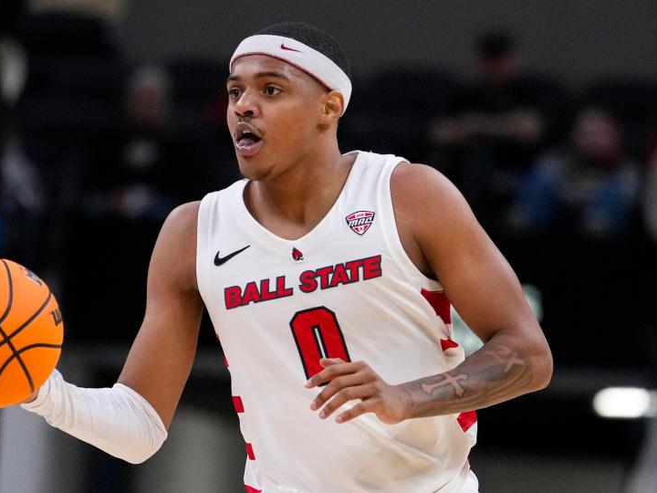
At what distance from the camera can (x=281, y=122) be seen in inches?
342

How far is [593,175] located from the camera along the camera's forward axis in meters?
20.4

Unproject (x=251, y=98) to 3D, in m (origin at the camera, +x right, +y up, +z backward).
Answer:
(-0.25, 0.48, -8.66)

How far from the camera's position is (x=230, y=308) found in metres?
8.78

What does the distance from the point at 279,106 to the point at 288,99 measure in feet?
0.22

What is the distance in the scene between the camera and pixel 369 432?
336 inches

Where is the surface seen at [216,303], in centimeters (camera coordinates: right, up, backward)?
(-37, -19, -886)

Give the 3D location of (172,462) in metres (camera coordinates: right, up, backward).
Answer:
(-1.45, -2.01, -24.76)

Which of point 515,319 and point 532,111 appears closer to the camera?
point 515,319

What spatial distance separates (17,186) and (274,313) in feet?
33.9

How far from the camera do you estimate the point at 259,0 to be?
28.2 meters

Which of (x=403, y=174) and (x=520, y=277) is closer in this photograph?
(x=403, y=174)

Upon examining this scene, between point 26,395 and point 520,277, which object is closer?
point 26,395

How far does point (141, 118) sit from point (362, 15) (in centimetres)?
850

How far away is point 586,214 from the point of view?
20.2 m

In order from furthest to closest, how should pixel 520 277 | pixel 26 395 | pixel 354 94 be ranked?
pixel 354 94 > pixel 520 277 > pixel 26 395

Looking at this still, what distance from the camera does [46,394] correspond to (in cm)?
831

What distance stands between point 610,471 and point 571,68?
5.20 m

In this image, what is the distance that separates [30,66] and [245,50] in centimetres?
1576

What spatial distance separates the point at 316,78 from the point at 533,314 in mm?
1114

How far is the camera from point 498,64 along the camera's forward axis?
67.1 feet

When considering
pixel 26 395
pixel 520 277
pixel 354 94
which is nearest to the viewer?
pixel 26 395

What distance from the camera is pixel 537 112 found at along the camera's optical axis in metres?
21.0
